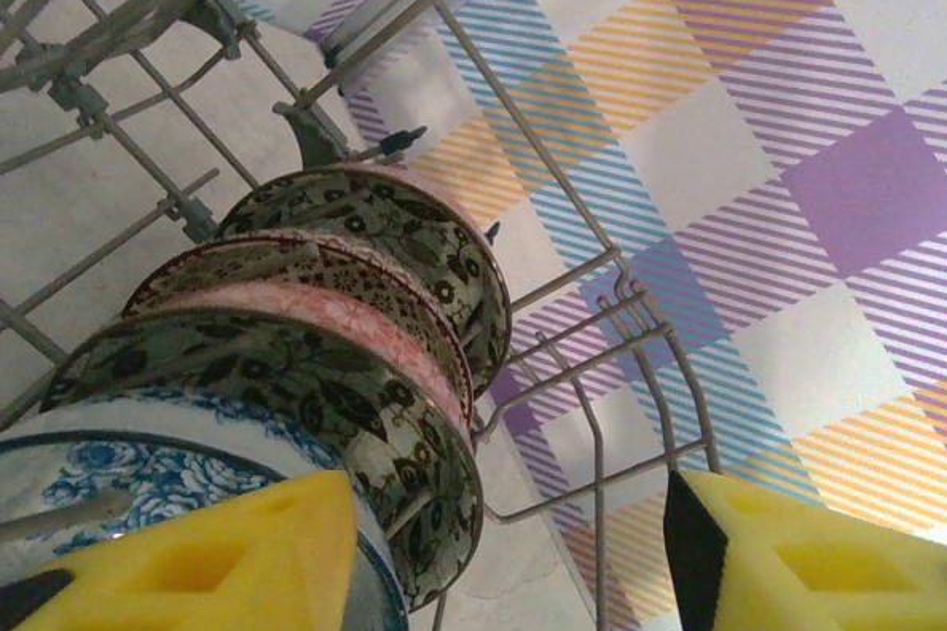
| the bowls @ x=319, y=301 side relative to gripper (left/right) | Left. |
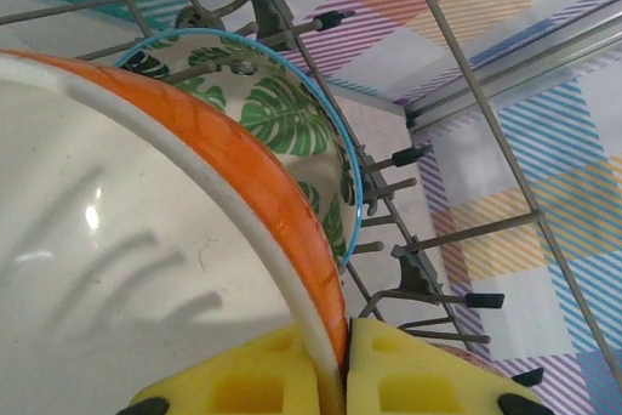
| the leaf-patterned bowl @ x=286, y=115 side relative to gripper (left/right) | Left. |
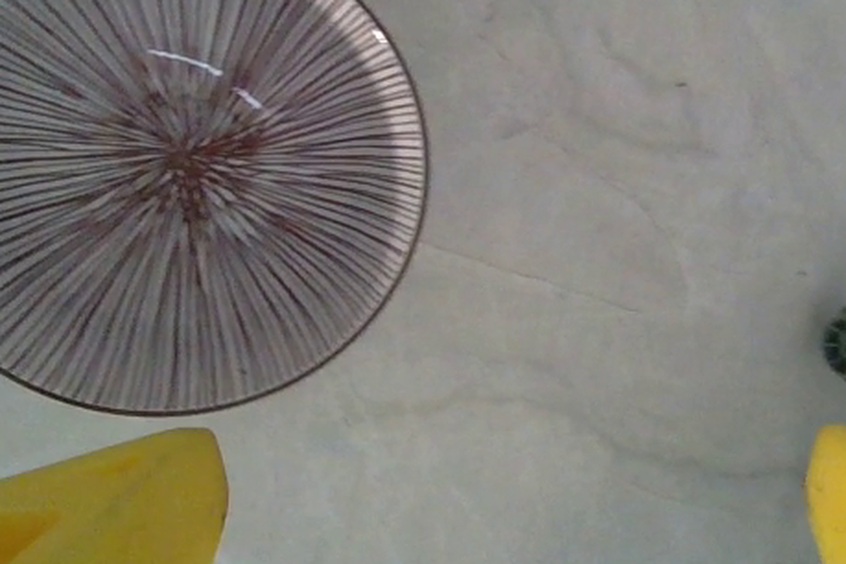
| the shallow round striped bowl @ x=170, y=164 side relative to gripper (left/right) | Left. |
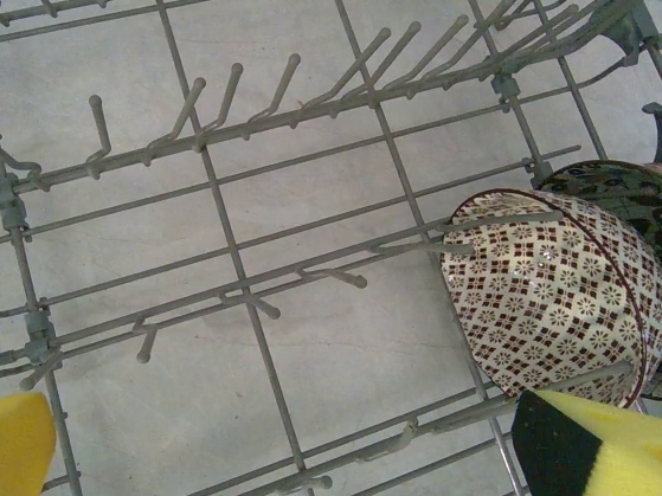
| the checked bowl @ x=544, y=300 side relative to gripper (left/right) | Right. |
